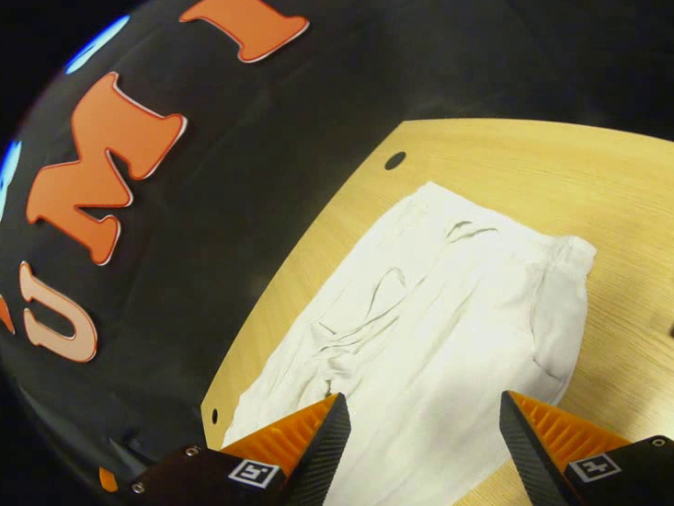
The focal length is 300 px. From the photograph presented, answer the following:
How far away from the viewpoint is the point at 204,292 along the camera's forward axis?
0.643 meters

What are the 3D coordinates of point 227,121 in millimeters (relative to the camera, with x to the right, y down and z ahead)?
(-235, -290, 505)

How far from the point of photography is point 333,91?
1.845 feet

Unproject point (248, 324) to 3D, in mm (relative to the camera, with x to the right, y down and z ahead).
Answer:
(-227, 191, 689)

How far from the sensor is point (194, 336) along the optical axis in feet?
2.210

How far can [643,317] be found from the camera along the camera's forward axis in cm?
11.8

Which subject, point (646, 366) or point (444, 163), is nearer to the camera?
point (646, 366)

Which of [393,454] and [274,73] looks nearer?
[393,454]

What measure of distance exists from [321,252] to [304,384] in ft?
0.983

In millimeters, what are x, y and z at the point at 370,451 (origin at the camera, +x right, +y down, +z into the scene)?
(18, 221, 229)

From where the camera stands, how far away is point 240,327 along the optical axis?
0.719 meters

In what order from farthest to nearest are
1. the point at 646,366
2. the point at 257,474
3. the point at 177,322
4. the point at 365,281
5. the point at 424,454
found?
the point at 177,322
the point at 365,281
the point at 424,454
the point at 646,366
the point at 257,474

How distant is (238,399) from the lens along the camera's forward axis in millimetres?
553

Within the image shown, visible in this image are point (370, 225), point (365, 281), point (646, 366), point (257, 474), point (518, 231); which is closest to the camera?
point (257, 474)

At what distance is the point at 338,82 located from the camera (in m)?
0.555

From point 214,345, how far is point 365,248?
1.772 ft

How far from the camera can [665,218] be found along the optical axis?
130 mm

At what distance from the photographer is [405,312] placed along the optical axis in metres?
0.304

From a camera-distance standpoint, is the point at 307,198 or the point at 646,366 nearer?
the point at 646,366

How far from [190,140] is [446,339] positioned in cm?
58.0

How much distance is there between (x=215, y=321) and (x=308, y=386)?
0.436 metres

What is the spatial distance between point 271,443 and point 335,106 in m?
0.666

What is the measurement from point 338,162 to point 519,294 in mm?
558
